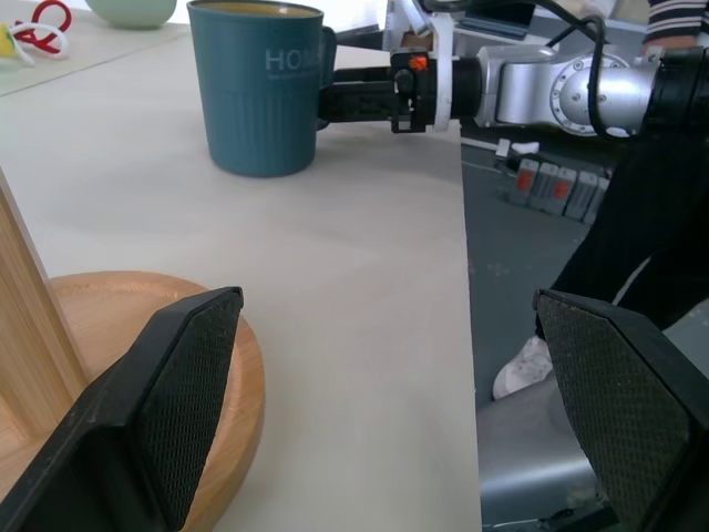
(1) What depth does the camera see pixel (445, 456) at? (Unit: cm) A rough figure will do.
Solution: 15
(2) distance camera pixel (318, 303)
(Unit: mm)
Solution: 200
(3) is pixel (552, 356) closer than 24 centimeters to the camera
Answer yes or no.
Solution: Yes.
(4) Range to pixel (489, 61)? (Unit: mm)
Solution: 320
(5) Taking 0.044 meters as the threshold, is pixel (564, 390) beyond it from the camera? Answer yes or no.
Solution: Yes.
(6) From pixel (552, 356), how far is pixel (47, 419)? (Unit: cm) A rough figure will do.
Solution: 14
